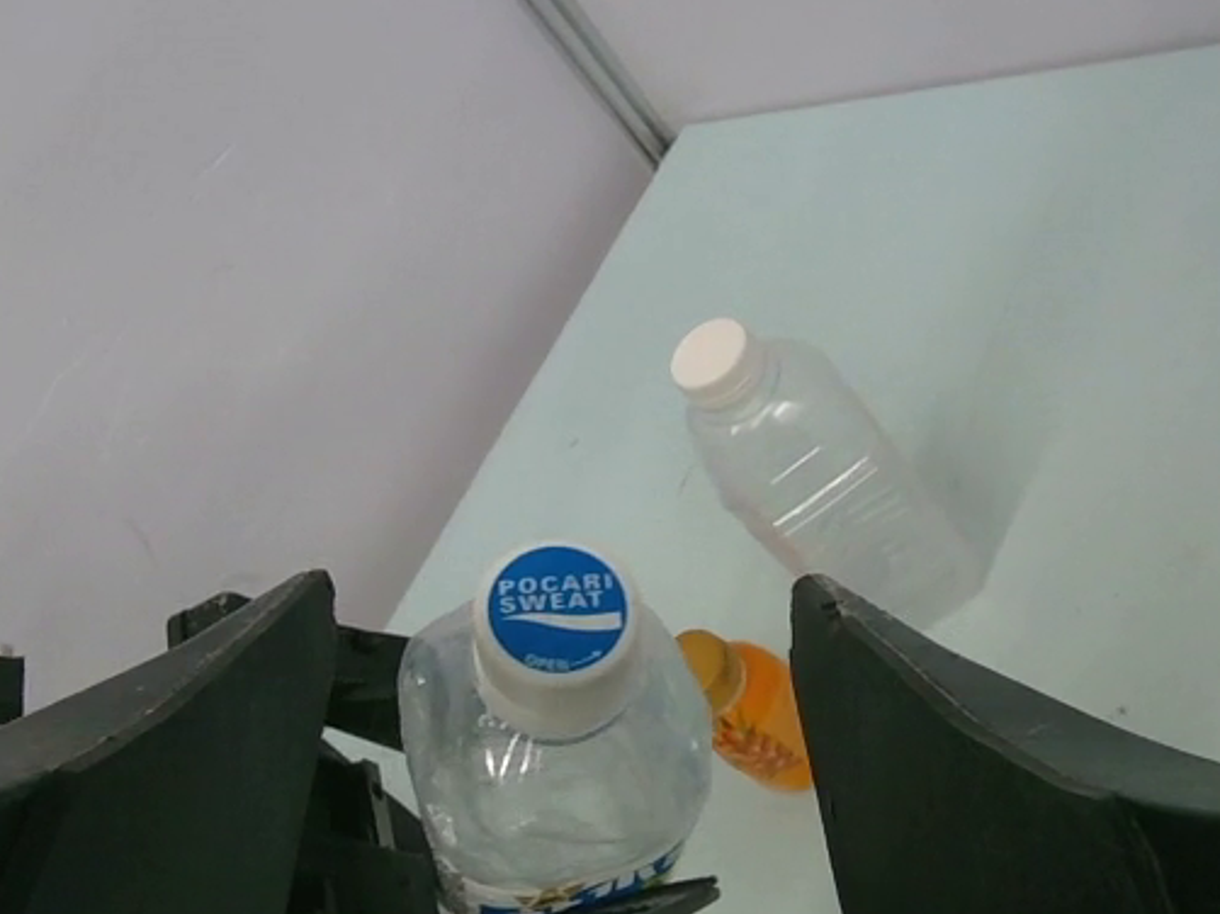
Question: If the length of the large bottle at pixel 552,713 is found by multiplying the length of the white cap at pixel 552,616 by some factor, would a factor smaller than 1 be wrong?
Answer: yes

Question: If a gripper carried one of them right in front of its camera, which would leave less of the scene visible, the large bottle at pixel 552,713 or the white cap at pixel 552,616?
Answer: the large bottle

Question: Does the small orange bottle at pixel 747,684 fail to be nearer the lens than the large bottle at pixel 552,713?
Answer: yes

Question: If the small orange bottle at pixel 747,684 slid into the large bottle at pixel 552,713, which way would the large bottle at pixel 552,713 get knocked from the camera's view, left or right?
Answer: left

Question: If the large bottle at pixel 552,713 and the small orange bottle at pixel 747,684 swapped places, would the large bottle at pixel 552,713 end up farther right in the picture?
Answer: yes

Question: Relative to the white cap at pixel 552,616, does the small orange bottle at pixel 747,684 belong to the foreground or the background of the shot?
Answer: the background

